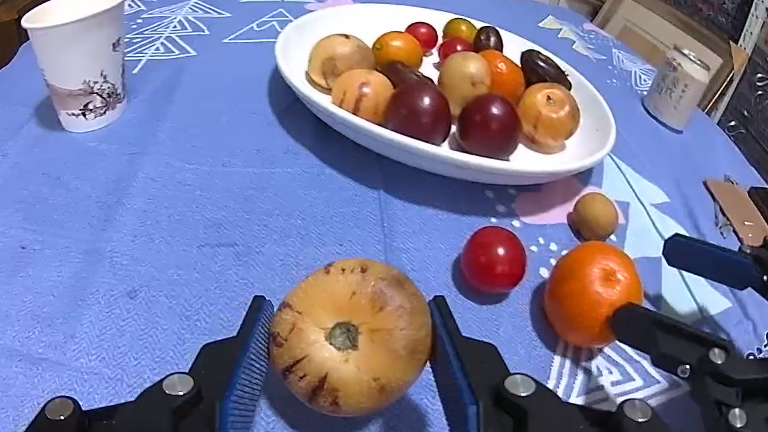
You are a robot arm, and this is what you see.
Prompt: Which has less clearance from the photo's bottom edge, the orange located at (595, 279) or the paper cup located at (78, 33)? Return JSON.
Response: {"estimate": "the orange"}

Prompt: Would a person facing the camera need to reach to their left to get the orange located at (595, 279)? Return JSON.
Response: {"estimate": "yes"}

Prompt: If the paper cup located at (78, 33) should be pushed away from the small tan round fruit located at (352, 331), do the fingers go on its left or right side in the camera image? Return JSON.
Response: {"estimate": "right"}

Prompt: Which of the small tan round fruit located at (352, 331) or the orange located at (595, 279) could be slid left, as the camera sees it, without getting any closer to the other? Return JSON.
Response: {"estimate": "the small tan round fruit"}

